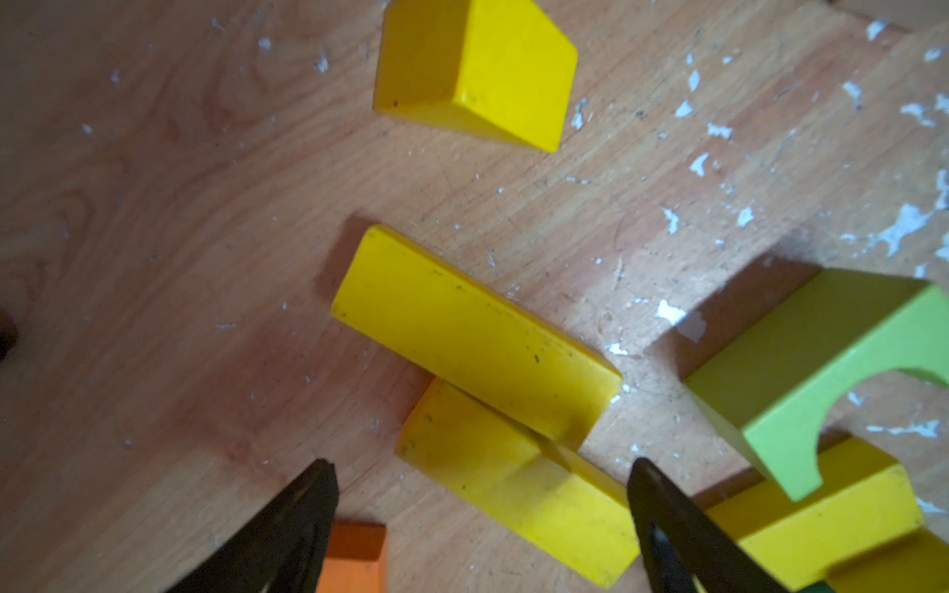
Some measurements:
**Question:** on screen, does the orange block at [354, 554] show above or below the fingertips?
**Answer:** below

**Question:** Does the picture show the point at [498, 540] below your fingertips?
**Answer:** yes

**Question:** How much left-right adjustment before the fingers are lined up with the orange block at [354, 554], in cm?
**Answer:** left: 4.5 cm

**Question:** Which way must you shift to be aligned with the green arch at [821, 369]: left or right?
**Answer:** right

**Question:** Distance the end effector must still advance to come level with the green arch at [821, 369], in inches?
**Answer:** 0.3 in

